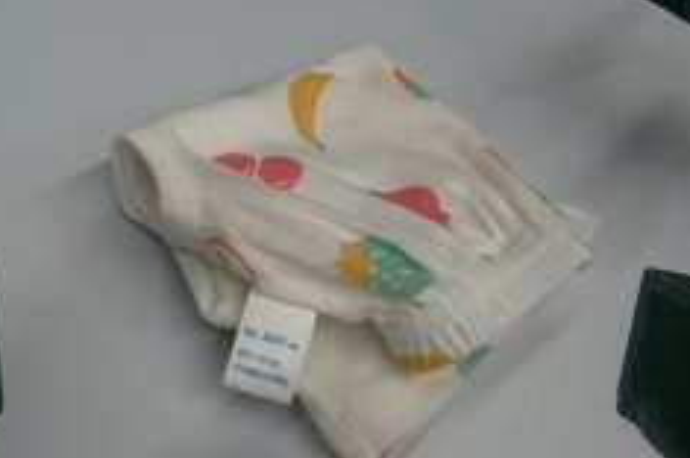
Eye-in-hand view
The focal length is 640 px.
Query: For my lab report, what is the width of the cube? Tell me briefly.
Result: I can't find the cube in this picture.
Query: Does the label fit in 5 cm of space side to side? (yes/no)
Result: Yes
